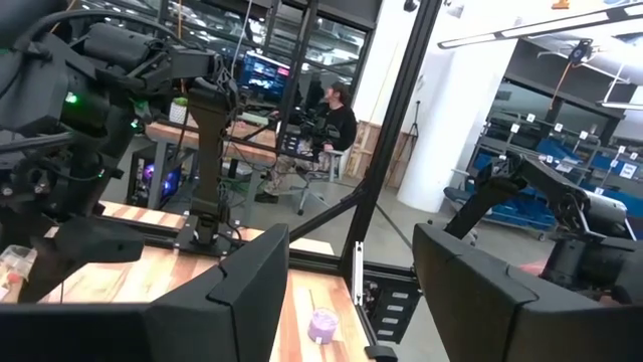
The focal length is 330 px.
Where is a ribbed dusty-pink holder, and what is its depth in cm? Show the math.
Pixel: (325, 321)
Opposite edges: (310, 322), (335, 330)
Size in the image = sqrt((335 - 310)^2 + (330 - 322)^2) = 26 px
Real size: about 5.1 cm
Distance from the camera = focal length * real size / size in the image = 330 * 5.1 / 26 = 64.7 cm
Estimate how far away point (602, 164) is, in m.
3.893
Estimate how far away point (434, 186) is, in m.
3.775
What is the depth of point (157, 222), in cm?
85.3
